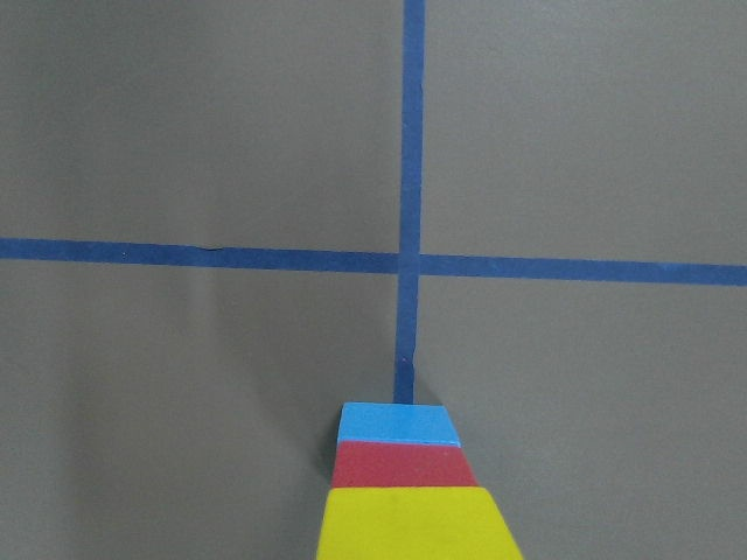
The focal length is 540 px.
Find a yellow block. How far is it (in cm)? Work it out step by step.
Location: (371, 524)
Edge pixels: (323, 523), (504, 523)
Apparent span = 504 - 323 = 181 px
Physical span ≈ 5.0 cm
Distance = focal length · physical span / apparent span = 540 · 5.0 / 181 = 14.9 cm
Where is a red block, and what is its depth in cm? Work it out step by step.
Location: (364, 463)
Edge pixels: (335, 464), (468, 464)
Apparent span = 468 - 335 = 133 px
Physical span ≈ 4.8 cm
Distance = focal length · physical span / apparent span = 540 · 4.8 / 133 = 19.5 cm
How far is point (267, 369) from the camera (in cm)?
26.5
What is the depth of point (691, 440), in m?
0.269
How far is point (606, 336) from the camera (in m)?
0.264
